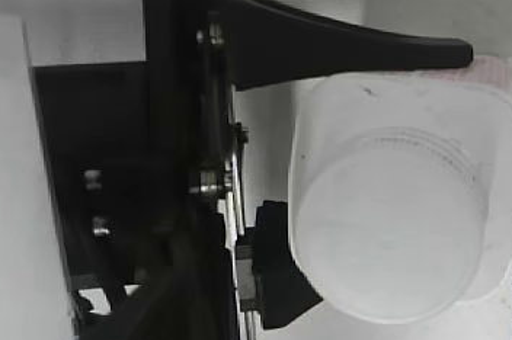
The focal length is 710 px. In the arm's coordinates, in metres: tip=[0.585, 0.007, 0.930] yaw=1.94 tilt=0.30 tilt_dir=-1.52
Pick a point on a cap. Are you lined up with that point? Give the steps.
Cap: at (389, 218)
Spot straight below the gripper: (387, 256)
Gap right in the picture: about 0.000 m
Gap up in the picture: about 0.009 m
Picture right, in the arm's axes = (cos(yaw), sin(yaw)) = (cos(1.94), sin(1.94)) = (-0.361, 0.933)
Picture up, in the arm's axes = (-sin(yaw), cos(yaw)) = (-0.933, -0.361)
Move = gap right * picture right + gap up * picture up = 0.000 * (-0.361, 0.933) + 0.009 * (-0.933, -0.361) = (-0.008, -0.003) m
New position = tip + move = (0.585, 0.007) + (-0.008, -0.003) = (0.577, 0.004) m
Length of the move = sqrt((-0.008)^2 + (-0.003)^2) = 0.009 m
Lined up (within 0.02 m)? 0.009 < 0.02, so yes
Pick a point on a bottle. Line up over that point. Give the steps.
Bottle: at (504, 159)
Spot straight below the gripper: (387, 256)
Gap right in the picture: about 0.020 m
Gap up in the picture: about 0.014 m
Picture right, in the arm's axes = (cos(yaw), sin(yaw)) = (cos(1.94), sin(1.94)) = (-0.361, 0.933)
Picture up, in the arm's axes = (-sin(yaw), cos(yaw)) = (-0.933, -0.361)
Move = gap right * picture right + gap up * picture up = 0.020 * (-0.361, 0.933) + 0.014 * (-0.933, -0.361) = (-0.020, 0.014) m
New position = tip + move = (0.585, 0.007) + (-0.020, 0.014) = (0.565, 0.021) m
Length of the move = sqrt((-0.020)^2 + 0.014^2) = 0.024 m
Lined up before the move (within 0.02 m)? 0.024 >= 0.02, so no
